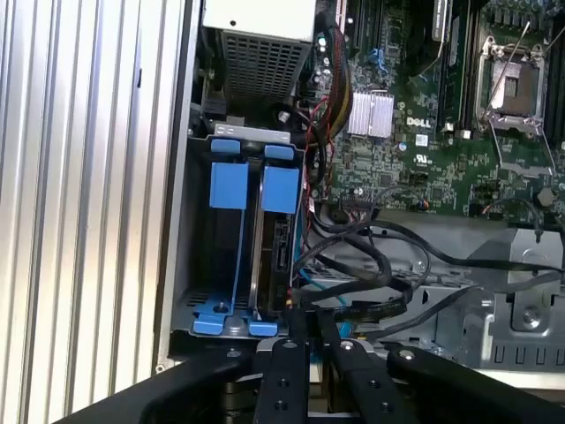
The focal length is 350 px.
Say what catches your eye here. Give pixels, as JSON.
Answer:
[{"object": "black disk wire", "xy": [371, 309]}]

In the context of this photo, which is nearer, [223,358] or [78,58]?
[223,358]

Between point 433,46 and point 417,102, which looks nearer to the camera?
point 433,46

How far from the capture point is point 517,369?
287 mm

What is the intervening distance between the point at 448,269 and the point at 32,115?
1.424 feet

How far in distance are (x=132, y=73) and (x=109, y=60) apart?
0.081 ft

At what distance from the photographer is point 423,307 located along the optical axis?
27.8 centimetres

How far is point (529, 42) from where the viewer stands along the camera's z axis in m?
0.37

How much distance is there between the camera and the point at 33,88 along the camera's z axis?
1.067 feet

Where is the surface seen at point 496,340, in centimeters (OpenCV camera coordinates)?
(17.7, 10.2, 28.5)

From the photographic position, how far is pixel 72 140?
332mm

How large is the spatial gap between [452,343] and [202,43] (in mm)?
265

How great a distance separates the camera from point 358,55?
34.8 cm

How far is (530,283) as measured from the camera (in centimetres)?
25.0

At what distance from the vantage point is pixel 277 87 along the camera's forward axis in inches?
10.78

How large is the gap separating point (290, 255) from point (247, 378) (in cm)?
11.7

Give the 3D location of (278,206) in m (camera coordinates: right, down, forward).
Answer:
(-0.002, -0.006, 0.205)

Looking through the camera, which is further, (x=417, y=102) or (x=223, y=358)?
(x=417, y=102)
